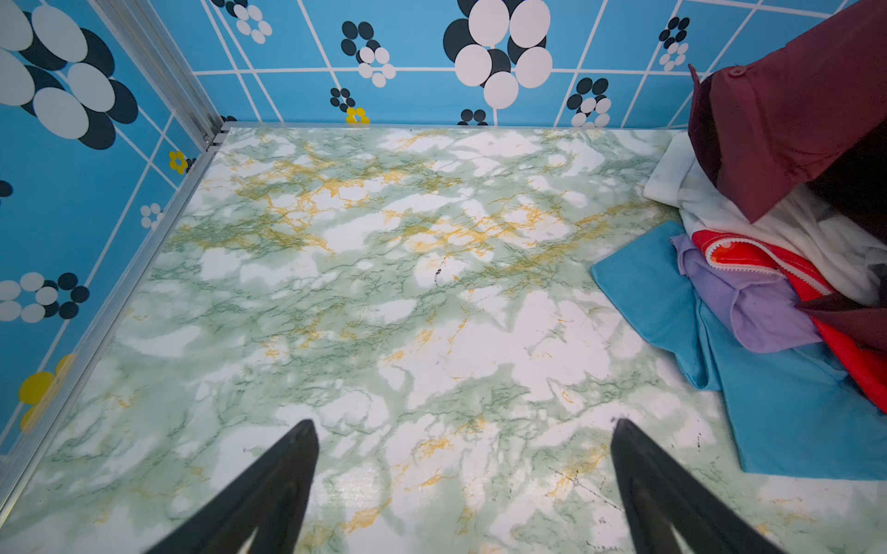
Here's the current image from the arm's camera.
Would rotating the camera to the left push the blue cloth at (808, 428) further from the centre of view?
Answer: yes
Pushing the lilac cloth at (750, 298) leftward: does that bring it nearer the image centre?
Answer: yes
